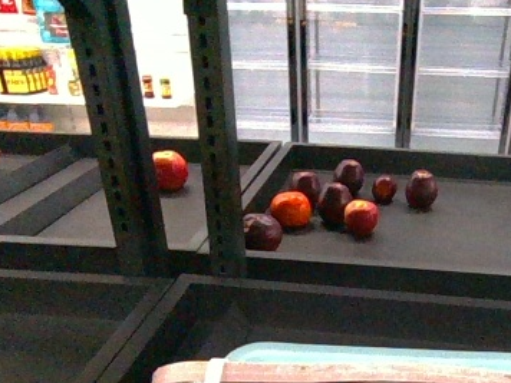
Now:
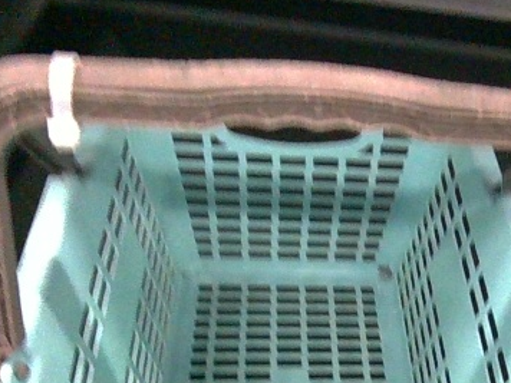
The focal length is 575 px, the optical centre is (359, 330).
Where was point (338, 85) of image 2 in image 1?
[423, 378]
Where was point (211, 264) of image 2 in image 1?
out of view
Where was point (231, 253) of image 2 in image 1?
out of view
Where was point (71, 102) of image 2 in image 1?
out of view
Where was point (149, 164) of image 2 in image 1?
out of view
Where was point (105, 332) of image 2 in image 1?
out of view
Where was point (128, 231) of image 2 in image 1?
out of view
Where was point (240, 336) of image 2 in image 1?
out of view
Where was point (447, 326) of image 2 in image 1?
out of view
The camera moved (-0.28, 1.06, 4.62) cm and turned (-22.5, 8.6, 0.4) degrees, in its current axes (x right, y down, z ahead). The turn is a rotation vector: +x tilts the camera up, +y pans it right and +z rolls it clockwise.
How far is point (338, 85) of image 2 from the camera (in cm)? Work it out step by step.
Same point in image 1: (423, 378)
Lens distortion: small
With the camera's turn undone = (423, 378) rotated by (22.5, -8.6, -0.4) degrees = (336, 146)
Disparity in y = 146 - 85 = 61 px
Pixels from centre = 146 - 330 = -184 px
Depth = (focal length * move down - pixels from centre * move ahead) / disparity = (575 * 1.06 - (-184) * 4.62) / 61 = (609.5 - (-850.08)) / 61 = 1459.58 / 61 = 23.9 cm
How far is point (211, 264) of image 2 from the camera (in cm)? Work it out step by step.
Same point in image 1: out of view, so can't triangulate
Depth ≈ 54.3 cm
